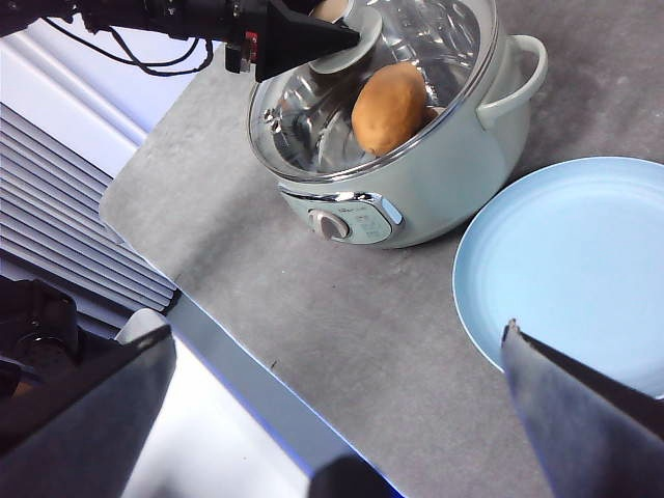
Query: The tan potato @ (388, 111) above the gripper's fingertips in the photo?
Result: yes
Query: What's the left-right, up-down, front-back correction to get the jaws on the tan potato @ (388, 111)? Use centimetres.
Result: right by 4.5, up by 3.3 and forward by 33.1
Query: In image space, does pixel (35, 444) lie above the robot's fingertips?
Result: no
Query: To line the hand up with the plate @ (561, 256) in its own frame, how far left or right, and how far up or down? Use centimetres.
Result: right by 18.0 and down by 7.3
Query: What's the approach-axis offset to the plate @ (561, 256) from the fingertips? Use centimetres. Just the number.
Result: 23.7
